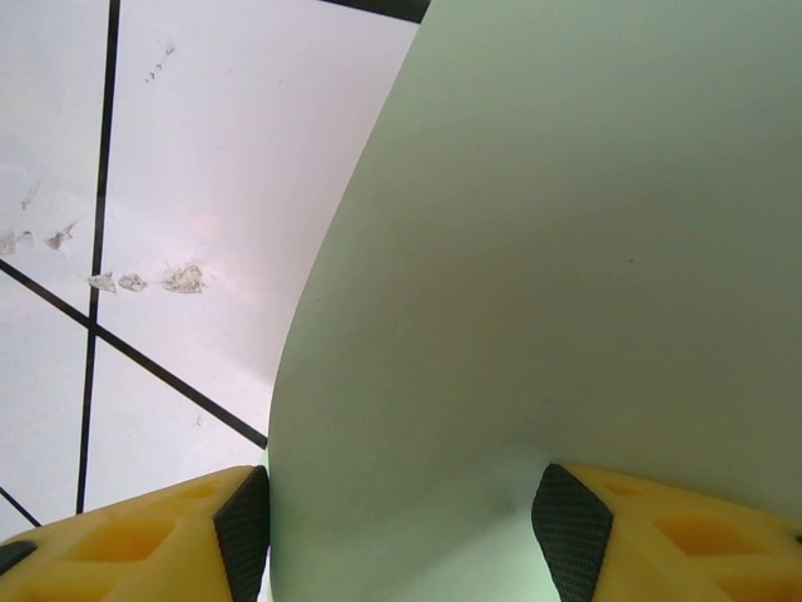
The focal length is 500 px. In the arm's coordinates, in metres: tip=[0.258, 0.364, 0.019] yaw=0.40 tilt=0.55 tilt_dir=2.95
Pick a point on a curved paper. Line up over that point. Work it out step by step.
Curved paper: pixel (564, 251)
Going straight down, the gripper lands at: (417, 482)
Gap right in the picture ≈ 0.025 m
Gap up in the picture ≈ 0.045 m
Picture right, in the arm's axes = (cos(yaw), sin(yaw)) = (cos(0.40), sin(0.40)) = (0.921, 0.389)
Picture up, in the arm's axes = (-sin(yaw), cos(yaw)) = (-0.389, 0.921)
Move = gap right × picture right + gap up × picture up = 0.025 × (0.921, 0.389) + 0.045 × (-0.389, 0.921) = (0.006, 0.051) m
New position = tip + move = (0.258, 0.364) + (0.006, 0.051) = (0.264, 0.415) m
Distance to move = √(0.006² + 0.051²) = 0.051 m
Lined up before the move (within 0.02 m)? 0.051 ≥ 0.02, so no
